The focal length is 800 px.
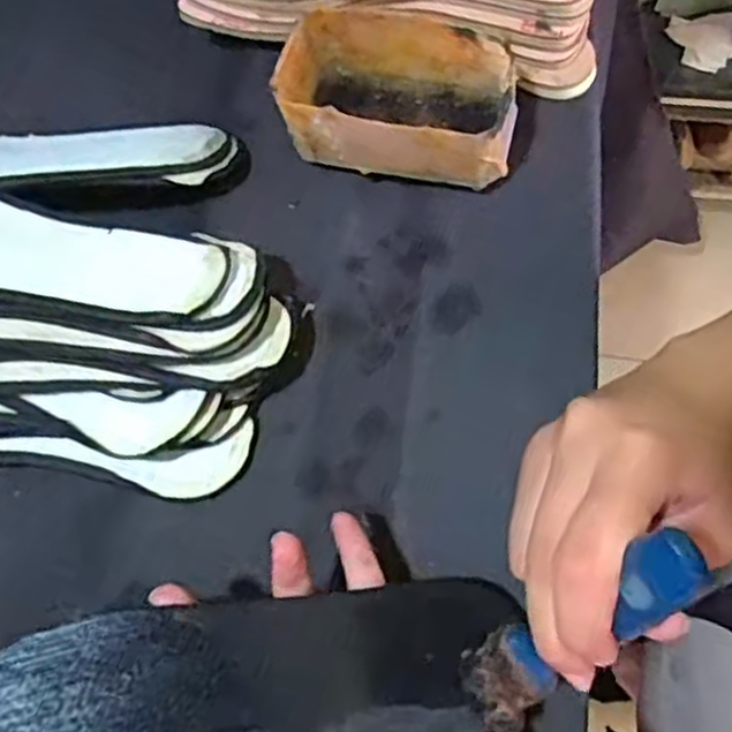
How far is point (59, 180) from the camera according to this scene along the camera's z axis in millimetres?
457

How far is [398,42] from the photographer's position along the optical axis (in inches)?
17.43

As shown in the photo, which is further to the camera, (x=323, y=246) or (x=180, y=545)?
(x=323, y=246)

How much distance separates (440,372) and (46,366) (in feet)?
0.617

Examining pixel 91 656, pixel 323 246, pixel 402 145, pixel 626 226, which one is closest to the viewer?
pixel 91 656

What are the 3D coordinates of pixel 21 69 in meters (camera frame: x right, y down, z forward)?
(-0.264, -0.235, 0.652)

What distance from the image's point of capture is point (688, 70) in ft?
2.466

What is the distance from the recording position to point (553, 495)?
0.255 metres

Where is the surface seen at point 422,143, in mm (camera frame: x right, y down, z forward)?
(30, -119, 415)

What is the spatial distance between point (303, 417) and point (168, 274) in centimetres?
9.9

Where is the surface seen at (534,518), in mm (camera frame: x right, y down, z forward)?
(55, 47, 263)

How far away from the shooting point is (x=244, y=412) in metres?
0.433

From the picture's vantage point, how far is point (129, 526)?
0.430 m

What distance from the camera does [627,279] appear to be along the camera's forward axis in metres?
1.319

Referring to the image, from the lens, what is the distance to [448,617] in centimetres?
35.5

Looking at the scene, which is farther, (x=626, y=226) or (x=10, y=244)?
(x=626, y=226)

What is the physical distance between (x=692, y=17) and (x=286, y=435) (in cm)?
65.8

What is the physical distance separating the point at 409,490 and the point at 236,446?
0.090 metres

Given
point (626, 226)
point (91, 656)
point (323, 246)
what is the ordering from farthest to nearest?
point (626, 226)
point (323, 246)
point (91, 656)

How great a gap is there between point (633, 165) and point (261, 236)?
684 mm

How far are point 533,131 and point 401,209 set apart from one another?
0.102 m

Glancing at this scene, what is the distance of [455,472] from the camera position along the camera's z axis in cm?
41.1
